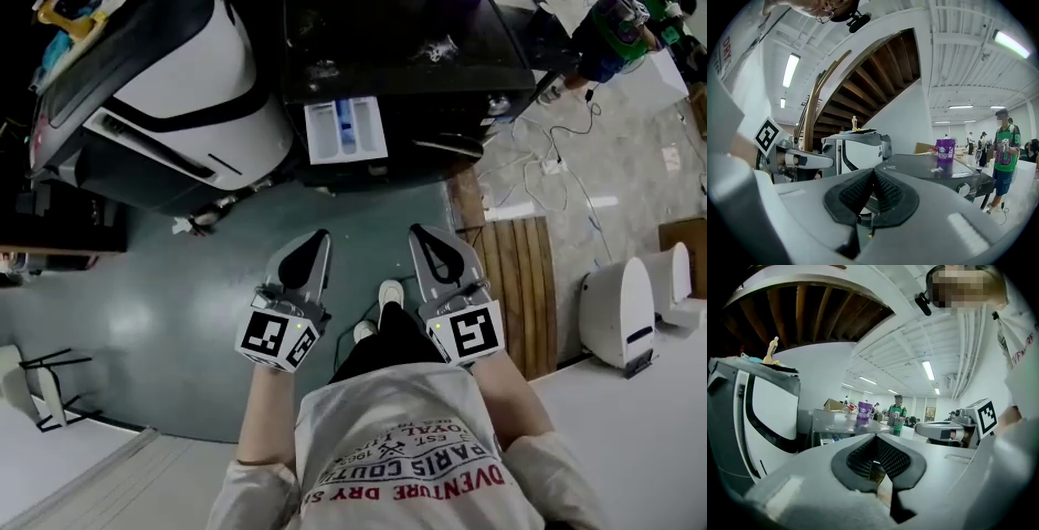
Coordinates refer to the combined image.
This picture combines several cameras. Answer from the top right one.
(1) How far apart, point to point, are the purple cup located at (945, 150) and the point at (864, 82), in centimeters? Round it.
Solution: 137
(2) What's nearer the camera in this picture, the point at (889, 161) or the point at (902, 137)?
Solution: point at (889, 161)
(3) Tell me the distance between the camera and the purple cup located at (945, 150). I need it in centimeters. Round it.
Solution: 47
(4) The point at (906, 108) is it farther from camera than the point at (826, 104)? Reply YES or NO.
Solution: YES
